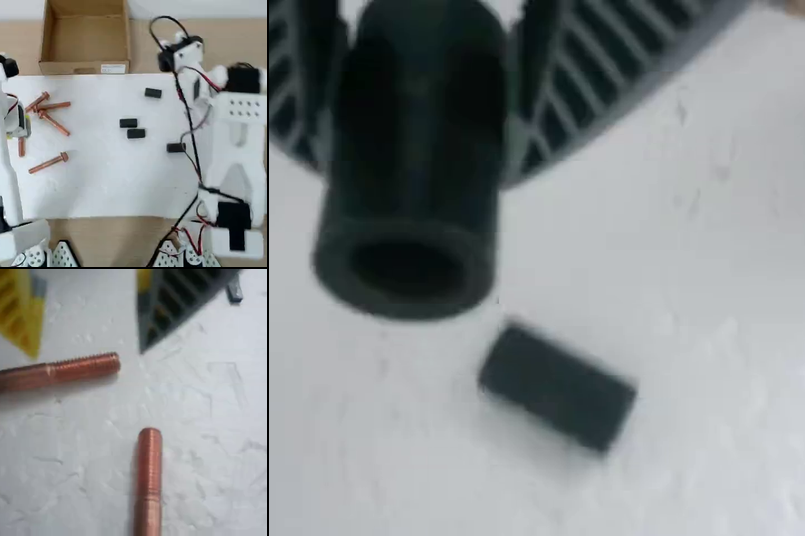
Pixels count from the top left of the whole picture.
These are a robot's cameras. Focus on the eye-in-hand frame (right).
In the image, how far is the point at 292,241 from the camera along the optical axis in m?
0.243

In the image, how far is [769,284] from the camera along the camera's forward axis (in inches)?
10.38

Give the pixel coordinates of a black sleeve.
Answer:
[407,212]

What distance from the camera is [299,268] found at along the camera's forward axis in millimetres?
246

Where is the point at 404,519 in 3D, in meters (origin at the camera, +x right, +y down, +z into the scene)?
(-0.073, 0.138, 0.281)

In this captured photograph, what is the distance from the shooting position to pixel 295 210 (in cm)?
23.9

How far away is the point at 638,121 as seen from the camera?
0.781 ft

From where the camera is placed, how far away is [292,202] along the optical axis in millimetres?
238

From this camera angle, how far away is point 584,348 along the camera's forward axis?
0.266 meters

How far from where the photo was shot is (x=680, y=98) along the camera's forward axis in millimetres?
237
